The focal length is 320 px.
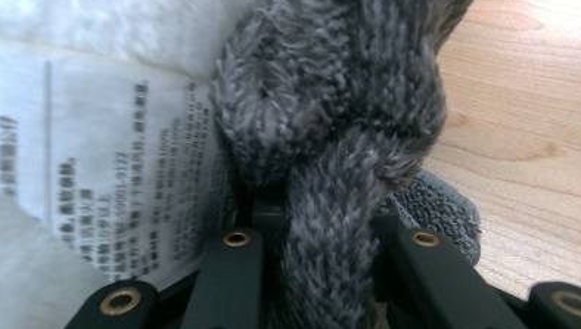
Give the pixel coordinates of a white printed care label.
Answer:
[108,186]

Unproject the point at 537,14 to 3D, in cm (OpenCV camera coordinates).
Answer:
(11.3, -6.9, 14.9)

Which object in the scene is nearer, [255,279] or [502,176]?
[255,279]

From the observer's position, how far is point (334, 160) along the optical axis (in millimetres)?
76

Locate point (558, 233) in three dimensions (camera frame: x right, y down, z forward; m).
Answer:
(0.096, 0.025, 0.115)

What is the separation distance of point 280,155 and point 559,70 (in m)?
0.14

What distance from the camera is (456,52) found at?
0.15m

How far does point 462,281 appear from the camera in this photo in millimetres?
60

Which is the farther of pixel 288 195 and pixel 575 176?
pixel 575 176

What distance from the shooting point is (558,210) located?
11.8 cm

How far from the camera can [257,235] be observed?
0.08m

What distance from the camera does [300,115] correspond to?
0.07 m

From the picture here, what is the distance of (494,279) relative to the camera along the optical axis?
0.375ft

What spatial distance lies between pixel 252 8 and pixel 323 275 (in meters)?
0.06

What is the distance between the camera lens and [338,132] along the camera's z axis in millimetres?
76

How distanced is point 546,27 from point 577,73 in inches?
1.03

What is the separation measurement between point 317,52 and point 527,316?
0.07m

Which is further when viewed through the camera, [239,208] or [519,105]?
[519,105]
